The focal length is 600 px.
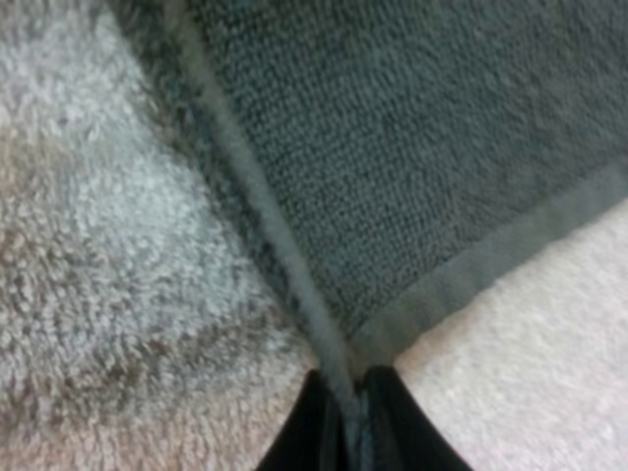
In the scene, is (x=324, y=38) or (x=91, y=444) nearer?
(x=324, y=38)

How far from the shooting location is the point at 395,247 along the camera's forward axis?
0.118 metres

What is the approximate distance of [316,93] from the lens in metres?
0.103

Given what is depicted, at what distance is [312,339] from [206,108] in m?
0.047

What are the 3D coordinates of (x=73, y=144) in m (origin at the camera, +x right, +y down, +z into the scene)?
(-0.044, -0.018, 0.104)

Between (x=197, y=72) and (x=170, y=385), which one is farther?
(x=170, y=385)

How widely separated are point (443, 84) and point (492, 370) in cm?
8.1

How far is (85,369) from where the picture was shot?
0.385 ft

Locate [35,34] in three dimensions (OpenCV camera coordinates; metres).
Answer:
(-0.047, -0.034, 0.097)

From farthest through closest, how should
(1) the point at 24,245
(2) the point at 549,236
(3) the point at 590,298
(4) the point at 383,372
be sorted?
(3) the point at 590,298, (2) the point at 549,236, (1) the point at 24,245, (4) the point at 383,372

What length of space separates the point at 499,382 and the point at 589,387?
0.106 ft

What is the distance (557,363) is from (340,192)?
92 mm

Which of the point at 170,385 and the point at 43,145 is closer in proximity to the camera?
the point at 43,145

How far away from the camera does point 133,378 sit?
12.1cm

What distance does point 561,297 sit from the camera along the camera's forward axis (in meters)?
0.158

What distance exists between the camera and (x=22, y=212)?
10.4cm

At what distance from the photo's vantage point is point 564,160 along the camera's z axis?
0.126 metres

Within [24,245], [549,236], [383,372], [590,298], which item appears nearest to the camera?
[383,372]

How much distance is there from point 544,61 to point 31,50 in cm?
9.2

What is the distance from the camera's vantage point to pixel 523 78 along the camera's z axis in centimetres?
11.6

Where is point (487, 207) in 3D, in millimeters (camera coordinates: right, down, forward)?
(33, -8, 123)

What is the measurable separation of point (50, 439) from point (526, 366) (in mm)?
117

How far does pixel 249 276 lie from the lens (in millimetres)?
107
